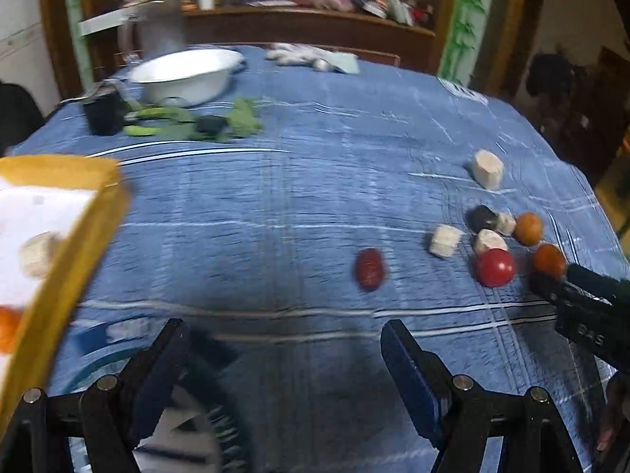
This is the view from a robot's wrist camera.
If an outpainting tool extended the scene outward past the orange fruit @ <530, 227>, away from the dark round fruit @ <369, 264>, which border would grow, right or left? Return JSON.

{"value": "right"}

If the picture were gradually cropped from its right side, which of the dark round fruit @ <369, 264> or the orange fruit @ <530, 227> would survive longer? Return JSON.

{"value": "the dark round fruit"}

